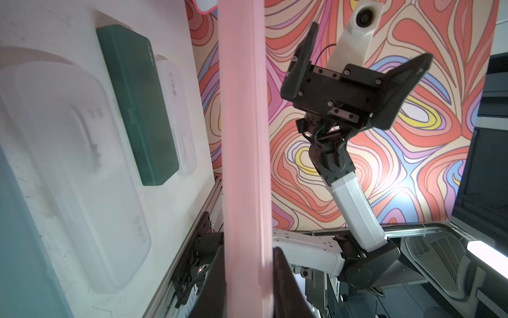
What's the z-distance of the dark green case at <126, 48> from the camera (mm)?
about 221 millimetres
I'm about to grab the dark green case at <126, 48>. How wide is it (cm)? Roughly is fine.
about 7 centimetres
